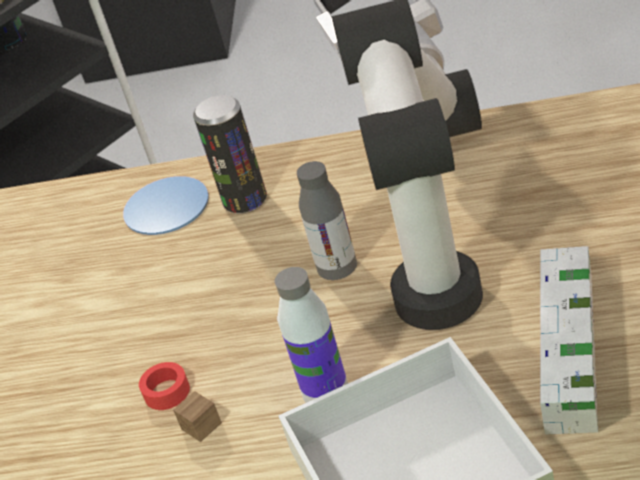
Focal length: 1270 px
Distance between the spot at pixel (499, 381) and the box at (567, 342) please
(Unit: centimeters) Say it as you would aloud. Eight centimetres.
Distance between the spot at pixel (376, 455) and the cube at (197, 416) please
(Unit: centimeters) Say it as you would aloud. Seventeen centimetres.
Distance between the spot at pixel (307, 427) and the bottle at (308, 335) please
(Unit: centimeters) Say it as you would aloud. Nine centimetres.
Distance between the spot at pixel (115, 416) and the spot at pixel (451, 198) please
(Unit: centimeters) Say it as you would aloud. Forty-three centimetres.
